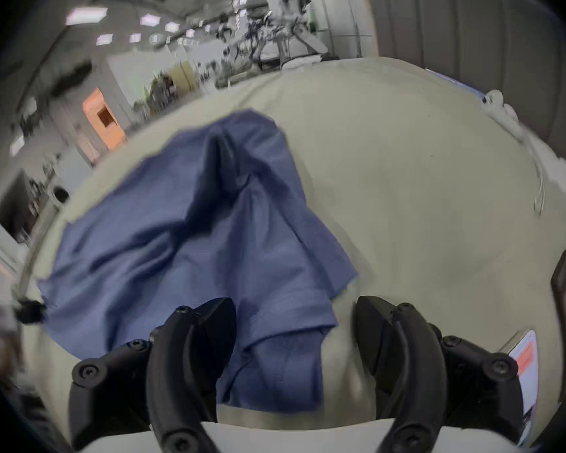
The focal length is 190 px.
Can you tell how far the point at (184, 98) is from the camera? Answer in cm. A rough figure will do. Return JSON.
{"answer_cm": 390}
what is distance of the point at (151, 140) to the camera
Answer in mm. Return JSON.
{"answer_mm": 403}
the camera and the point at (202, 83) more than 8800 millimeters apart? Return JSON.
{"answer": false}
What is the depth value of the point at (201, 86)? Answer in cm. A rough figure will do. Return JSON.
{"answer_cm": 437}
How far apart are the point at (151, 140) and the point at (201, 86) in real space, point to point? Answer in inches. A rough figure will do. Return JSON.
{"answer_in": 239}
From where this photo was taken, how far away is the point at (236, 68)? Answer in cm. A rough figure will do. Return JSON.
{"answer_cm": 93}
